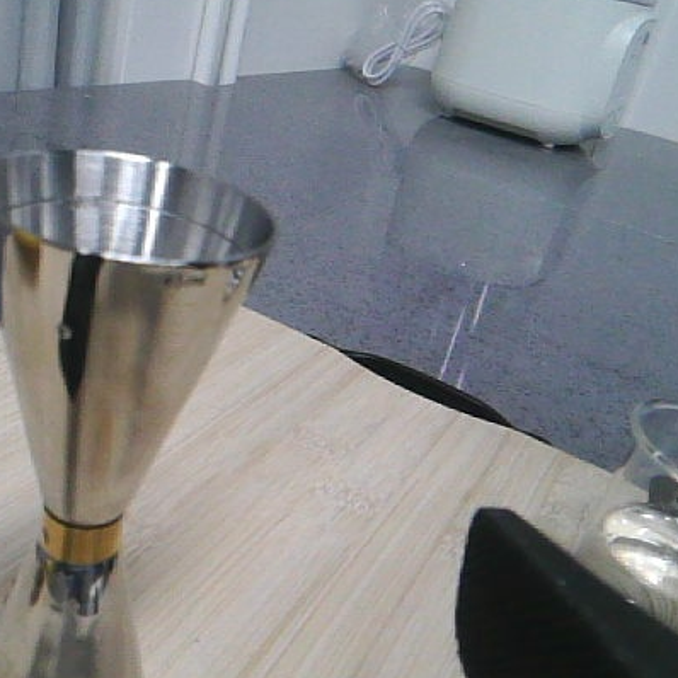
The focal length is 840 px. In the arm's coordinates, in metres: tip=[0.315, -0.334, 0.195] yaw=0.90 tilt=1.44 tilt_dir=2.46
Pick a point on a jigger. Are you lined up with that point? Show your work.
Jigger: pixel (120, 300)
Going straight down, the gripper lands: below the image
Error right in the image ≈ -0.018 m
Error up in the image ≈ 0.014 m
Image right, in the arm's axes = (cos(yaw), sin(yaw)) = (cos(0.90), sin(0.90)) = (0.622, 0.783)
Image up, in the arm's axes = (-sin(yaw), cos(yaw)) = (-0.783, 0.622)
Move = error right × image right + error up × image up = -0.018 × (0.622, 0.783) + 0.014 × (-0.783, 0.622) = (-0.022, -0.005) m
New position = tip + move = (0.315, -0.334) + (-0.022, -0.005) = (0.293, -0.339) m
Length of the move = √((-0.022)² + (-0.005)²) = 0.023 m
Lined up (within 0.02 m)? 0.023 ≥ 0.02, so no
